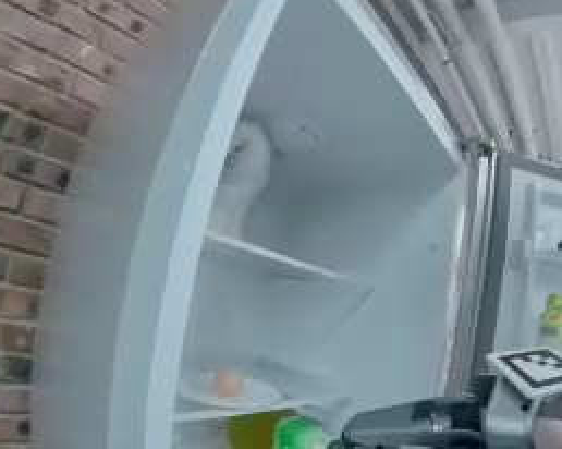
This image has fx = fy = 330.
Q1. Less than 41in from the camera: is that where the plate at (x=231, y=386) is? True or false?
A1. true

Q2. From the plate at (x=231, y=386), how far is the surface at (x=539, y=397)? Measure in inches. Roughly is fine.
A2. ~15in

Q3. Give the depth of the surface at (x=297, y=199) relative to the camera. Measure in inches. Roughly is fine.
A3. ~31in

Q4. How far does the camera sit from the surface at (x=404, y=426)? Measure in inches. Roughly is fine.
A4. ~7in

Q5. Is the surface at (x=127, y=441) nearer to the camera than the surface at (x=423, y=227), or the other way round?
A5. the surface at (x=127, y=441)

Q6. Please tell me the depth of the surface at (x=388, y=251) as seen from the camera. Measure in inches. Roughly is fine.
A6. ~23in

